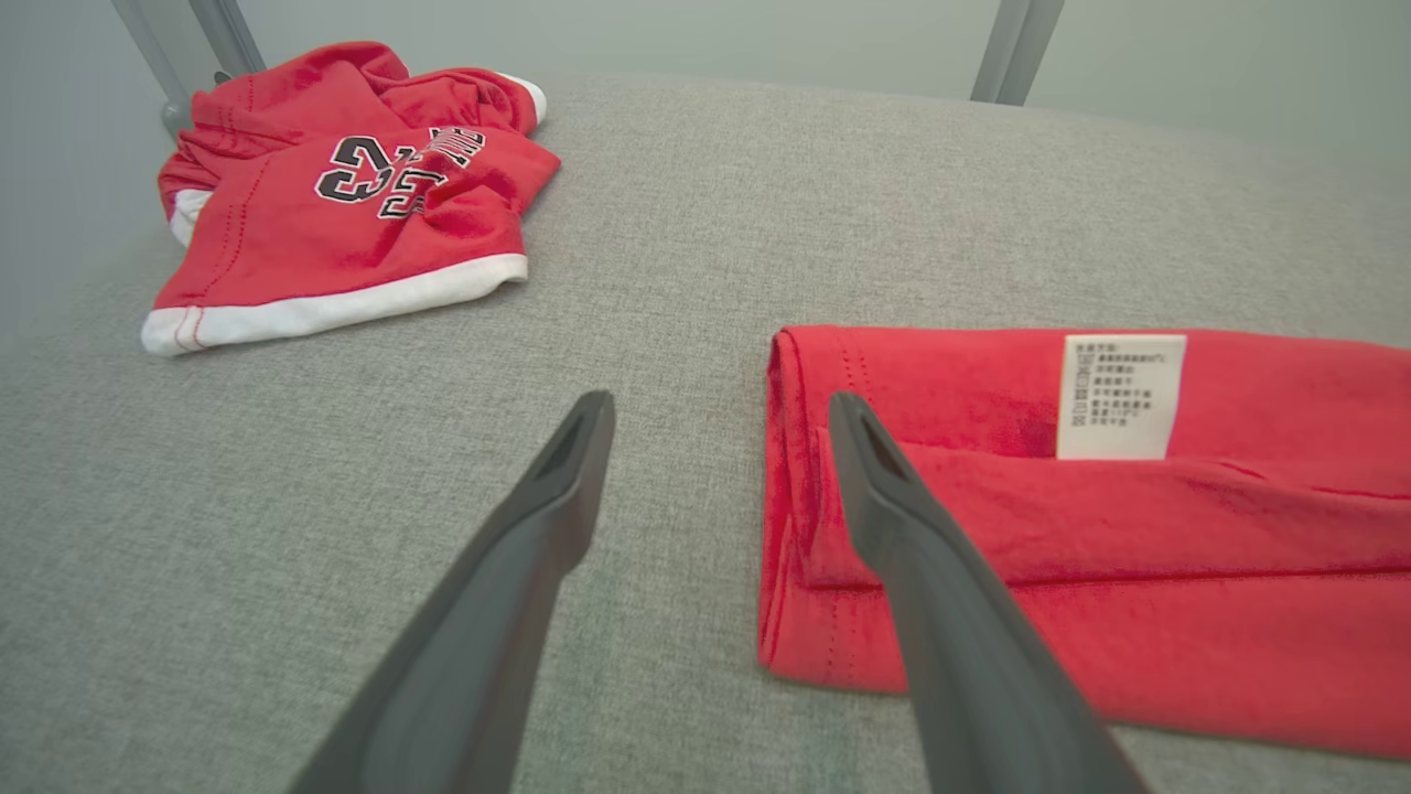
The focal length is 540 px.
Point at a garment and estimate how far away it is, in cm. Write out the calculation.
Location: (355, 174)
Edges: (170, 221), (534, 144)
Apparent span = √((534 − 170)² + (221 − 144)²) = 372 px
True span ≈ 15.0 cm
Distance = focal length × true span ÷ apparent span = 540 × 15.0 ÷ 372 = 21.8 cm
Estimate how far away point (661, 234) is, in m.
0.222
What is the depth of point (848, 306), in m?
0.194
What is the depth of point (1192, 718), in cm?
11.1
